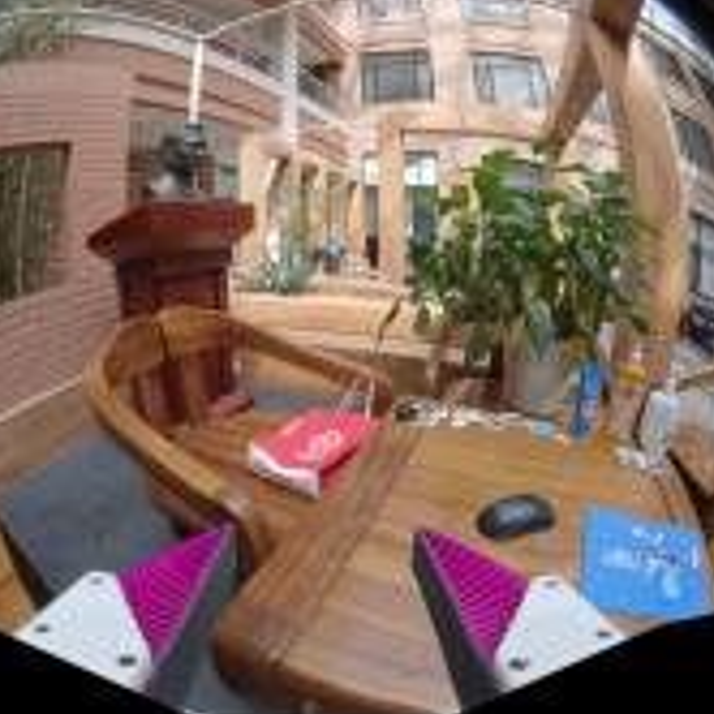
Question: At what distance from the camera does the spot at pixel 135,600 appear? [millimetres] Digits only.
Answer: 78

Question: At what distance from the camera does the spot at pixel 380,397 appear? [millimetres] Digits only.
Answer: 1021

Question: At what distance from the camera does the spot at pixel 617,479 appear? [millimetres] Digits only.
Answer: 544

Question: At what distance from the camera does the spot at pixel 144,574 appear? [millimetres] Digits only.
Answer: 94

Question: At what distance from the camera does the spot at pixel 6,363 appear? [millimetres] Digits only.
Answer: 1172

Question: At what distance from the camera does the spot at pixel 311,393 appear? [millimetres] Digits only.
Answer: 2249

